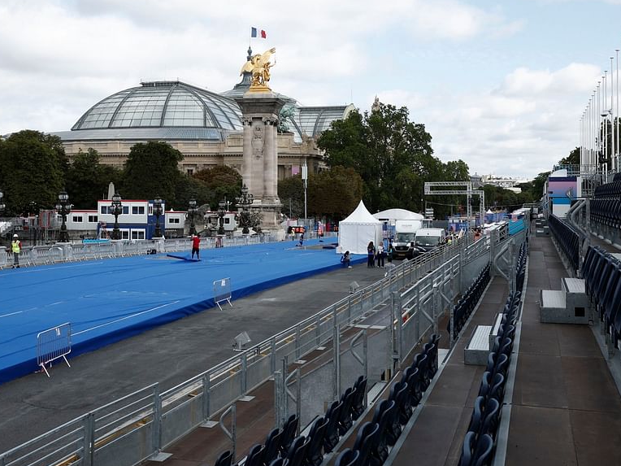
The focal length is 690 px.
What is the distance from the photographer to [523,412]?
29.7ft

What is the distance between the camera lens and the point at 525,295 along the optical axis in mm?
20272

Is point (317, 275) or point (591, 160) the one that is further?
point (591, 160)

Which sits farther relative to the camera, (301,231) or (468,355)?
(301,231)

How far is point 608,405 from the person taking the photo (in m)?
9.25

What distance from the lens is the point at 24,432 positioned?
1109cm

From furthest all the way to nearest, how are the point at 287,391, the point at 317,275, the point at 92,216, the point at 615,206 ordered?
the point at 92,216, the point at 317,275, the point at 615,206, the point at 287,391

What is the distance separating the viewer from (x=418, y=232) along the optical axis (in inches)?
2023

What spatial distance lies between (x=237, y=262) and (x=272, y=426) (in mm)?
30103

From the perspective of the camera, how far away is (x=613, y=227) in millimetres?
27318

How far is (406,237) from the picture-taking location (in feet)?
166

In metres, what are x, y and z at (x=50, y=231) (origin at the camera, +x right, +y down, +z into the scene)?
(-28.47, -0.17, 73.40)

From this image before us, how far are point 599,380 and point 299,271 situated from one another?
2650 cm

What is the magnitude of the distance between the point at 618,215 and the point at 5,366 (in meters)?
20.1

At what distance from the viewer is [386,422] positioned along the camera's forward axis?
27.3 ft

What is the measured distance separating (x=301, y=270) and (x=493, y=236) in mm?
11206

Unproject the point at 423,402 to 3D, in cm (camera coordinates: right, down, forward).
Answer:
(173, 260, 1076)

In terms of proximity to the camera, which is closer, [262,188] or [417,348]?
[417,348]

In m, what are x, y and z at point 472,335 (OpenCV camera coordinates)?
(3.47, 2.20, 15.12)

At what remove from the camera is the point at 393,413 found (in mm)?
8786

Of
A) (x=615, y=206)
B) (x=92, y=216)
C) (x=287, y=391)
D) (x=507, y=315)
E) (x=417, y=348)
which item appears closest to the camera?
(x=287, y=391)

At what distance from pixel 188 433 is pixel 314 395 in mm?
2023

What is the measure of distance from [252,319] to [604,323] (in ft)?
41.8
